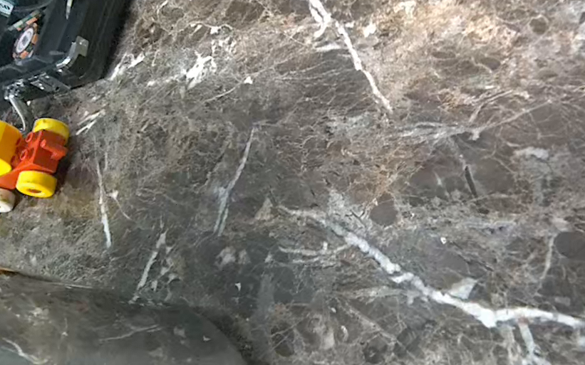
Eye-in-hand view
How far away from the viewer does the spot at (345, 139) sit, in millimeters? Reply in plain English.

In camera coordinates, the spot at (345, 139) has a depth of 284 millimeters.

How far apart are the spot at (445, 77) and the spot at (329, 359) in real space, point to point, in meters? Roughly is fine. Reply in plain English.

Taking depth into account, the spot at (445, 77) and the spot at (329, 359) are 0.15 meters apart.

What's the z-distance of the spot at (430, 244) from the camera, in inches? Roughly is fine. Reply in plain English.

The estimated depth of the spot at (430, 244) from the camera is 9 inches.

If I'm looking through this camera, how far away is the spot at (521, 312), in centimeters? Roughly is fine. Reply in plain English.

Measured from the camera, the spot at (521, 312) is 19 centimeters away.

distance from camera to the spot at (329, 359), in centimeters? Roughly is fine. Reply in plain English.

The camera is separated from the spot at (329, 359) by 24 centimeters.

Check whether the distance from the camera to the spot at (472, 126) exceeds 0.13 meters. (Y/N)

Y.

